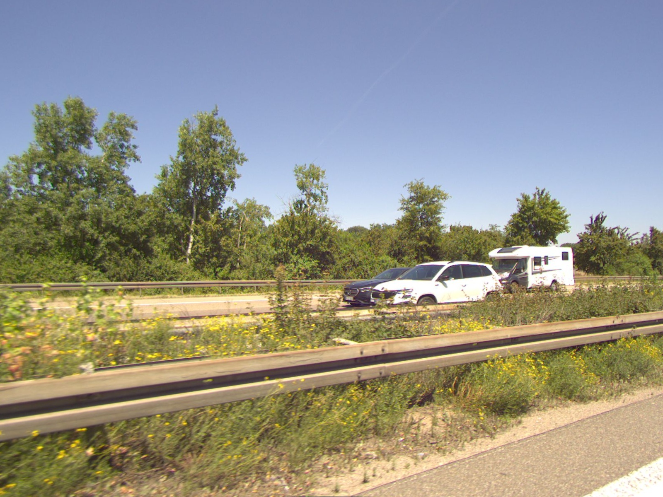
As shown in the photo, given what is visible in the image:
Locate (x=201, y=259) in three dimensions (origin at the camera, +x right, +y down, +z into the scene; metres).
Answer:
(-8.09, 0.64, 25.30)

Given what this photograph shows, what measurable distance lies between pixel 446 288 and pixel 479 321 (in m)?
7.35

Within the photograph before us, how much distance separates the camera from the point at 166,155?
82.4 ft

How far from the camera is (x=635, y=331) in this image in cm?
548

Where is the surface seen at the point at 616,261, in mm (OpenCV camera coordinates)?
(35049, 1619, 50283)

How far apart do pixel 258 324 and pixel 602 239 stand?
5510cm

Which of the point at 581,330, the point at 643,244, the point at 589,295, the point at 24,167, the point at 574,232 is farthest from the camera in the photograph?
the point at 643,244

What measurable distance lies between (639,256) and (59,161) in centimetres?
6201

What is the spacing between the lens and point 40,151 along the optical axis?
70.5ft

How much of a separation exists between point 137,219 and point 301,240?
10.0 metres

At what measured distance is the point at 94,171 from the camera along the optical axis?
22.5 meters

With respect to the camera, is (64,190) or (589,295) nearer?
(589,295)

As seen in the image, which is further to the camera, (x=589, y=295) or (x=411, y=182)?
(x=411, y=182)

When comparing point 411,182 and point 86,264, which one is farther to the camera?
point 411,182

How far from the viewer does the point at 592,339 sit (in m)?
5.34

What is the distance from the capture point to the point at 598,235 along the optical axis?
157 ft

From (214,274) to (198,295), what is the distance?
5.62 meters

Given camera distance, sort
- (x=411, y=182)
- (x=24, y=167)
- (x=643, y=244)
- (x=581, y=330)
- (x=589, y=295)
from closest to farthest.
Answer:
(x=581, y=330) < (x=589, y=295) < (x=24, y=167) < (x=411, y=182) < (x=643, y=244)

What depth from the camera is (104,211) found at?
71.2ft

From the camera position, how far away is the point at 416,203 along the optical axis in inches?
1336

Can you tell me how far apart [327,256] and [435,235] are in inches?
404

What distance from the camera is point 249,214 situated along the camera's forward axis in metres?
29.4

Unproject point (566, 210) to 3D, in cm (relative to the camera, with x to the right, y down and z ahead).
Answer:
(2366, -366, 4124)
